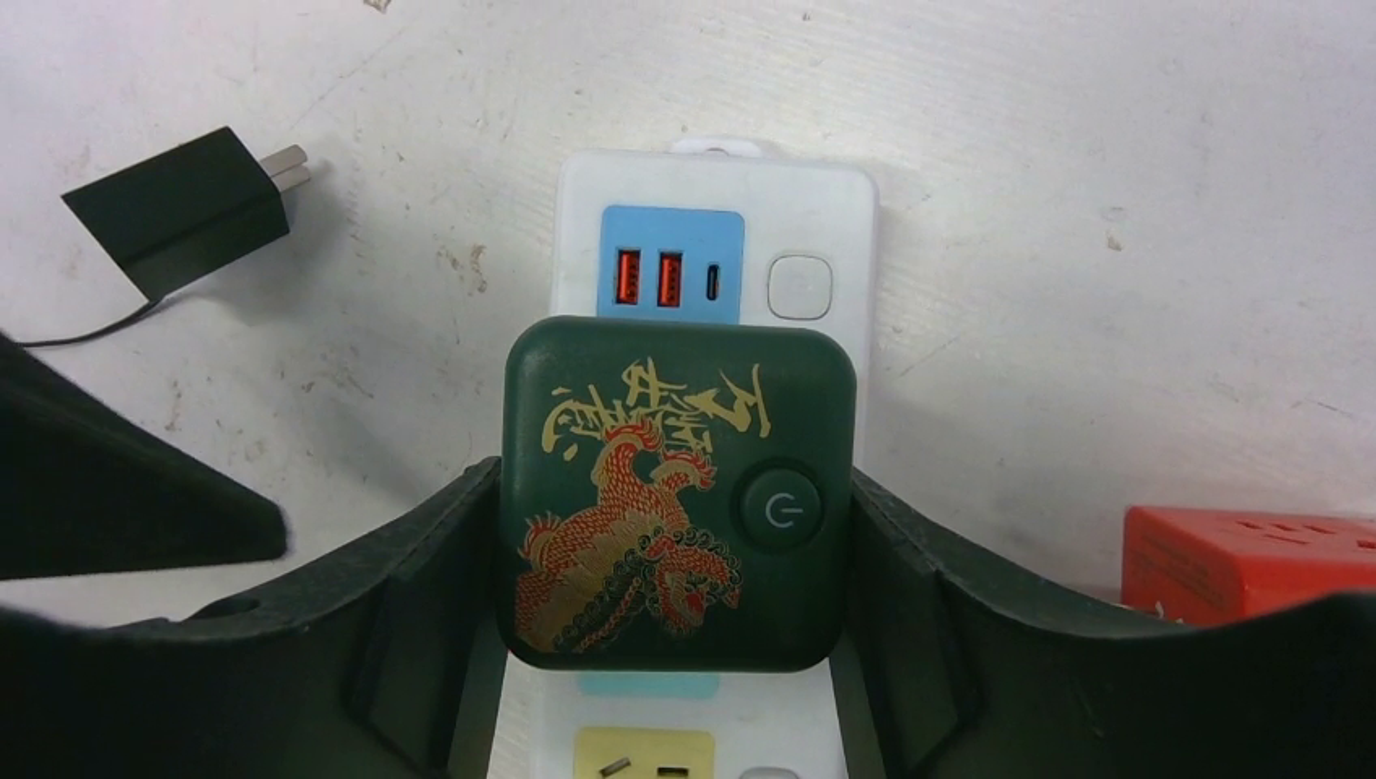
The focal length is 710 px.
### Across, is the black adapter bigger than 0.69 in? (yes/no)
Yes.

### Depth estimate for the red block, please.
About 5 in.

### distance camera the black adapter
About 8 in.

